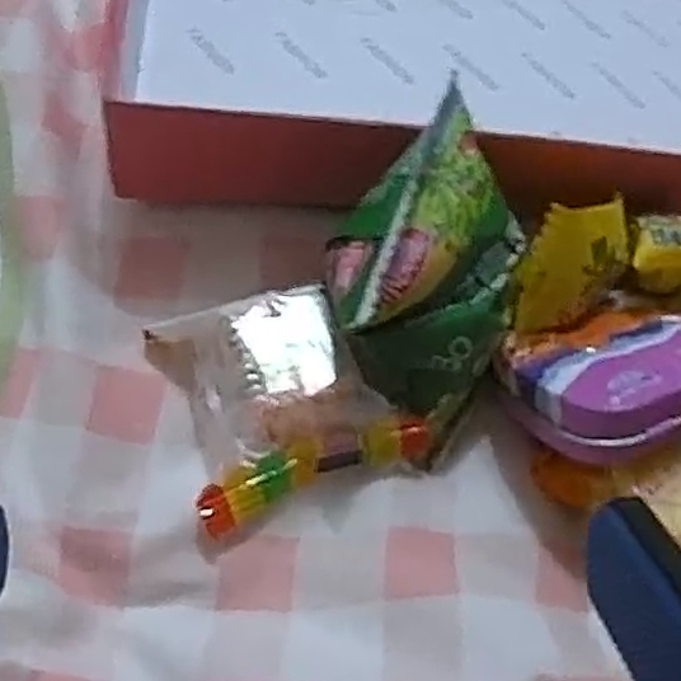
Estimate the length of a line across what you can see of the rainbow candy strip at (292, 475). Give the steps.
Real span ≈ 5.1 cm
Edges: (197, 515), (422, 422)
Apparent span = √((422 - 197)² + (515 - 422)²) = 243 px
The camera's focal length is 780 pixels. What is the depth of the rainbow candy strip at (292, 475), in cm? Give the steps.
Depth = focal length × real span / apparent span = 780 × 5.1 / 243 = 16.4 cm
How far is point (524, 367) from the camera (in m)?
0.16
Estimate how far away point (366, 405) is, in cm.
16.0
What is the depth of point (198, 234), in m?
0.19
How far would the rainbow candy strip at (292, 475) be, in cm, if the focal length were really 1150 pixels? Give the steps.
Depth = focal length × real span / apparent span = 1150 × 5.1 / 243 = 24.1 cm
